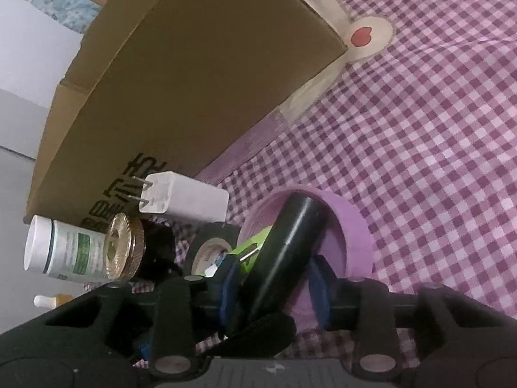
1. Estimate the white charger at pixel (175,196)'s real width, not how big it looks in the image. (Unit: m) Just the number.
0.028
2. which one closer to camera, the white-lidded bottle at pixel (65,252) or the purple-and-white checked cloth at pixel (490,145)?
purple-and-white checked cloth
3. Looking at this picture, how long is the white charger at pixel (175,196)? (Unit: m) Just the number.
0.060
